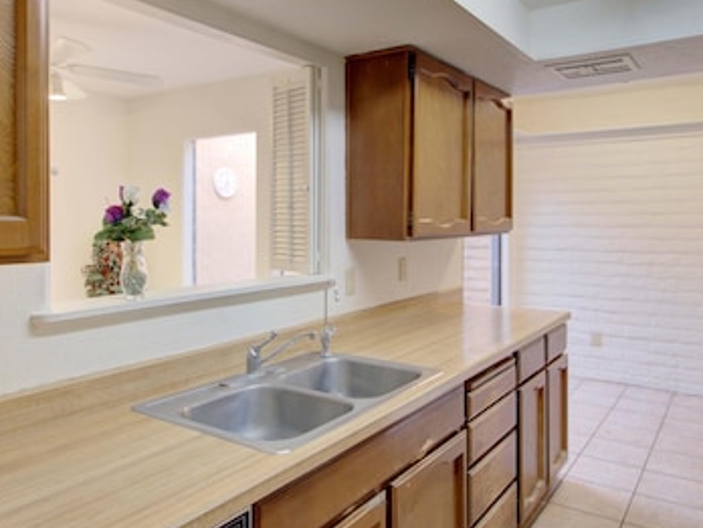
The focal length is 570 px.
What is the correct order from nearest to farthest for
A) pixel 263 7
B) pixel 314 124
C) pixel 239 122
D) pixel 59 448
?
pixel 59 448 → pixel 263 7 → pixel 314 124 → pixel 239 122

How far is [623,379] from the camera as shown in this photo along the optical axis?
15.2 feet

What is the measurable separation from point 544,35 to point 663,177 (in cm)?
246

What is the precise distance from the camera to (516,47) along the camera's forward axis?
2297mm

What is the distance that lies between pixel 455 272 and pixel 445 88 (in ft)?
4.19

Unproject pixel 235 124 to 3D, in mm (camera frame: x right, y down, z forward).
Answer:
(-889, -1081, 4295)

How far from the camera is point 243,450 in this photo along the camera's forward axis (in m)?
1.30

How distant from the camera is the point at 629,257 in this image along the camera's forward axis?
450 cm

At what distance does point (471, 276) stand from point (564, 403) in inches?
88.1

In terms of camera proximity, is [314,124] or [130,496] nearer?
[130,496]

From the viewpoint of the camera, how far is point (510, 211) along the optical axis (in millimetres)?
3394

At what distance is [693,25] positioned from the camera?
211 cm

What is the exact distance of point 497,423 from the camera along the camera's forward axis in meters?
2.23

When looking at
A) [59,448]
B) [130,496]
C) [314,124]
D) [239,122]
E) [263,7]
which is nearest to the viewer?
[130,496]

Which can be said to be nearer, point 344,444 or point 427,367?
point 344,444

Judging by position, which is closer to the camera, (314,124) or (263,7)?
(263,7)

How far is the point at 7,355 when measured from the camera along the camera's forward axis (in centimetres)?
141

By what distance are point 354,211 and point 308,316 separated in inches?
20.4

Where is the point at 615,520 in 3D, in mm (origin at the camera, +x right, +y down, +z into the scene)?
(1197, 1147, 2712)

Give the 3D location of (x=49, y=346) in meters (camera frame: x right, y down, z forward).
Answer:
(-0.77, 0.20, 1.49)

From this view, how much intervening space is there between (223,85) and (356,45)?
7.68 feet

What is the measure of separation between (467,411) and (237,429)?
30.4 inches

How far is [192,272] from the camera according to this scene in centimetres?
483
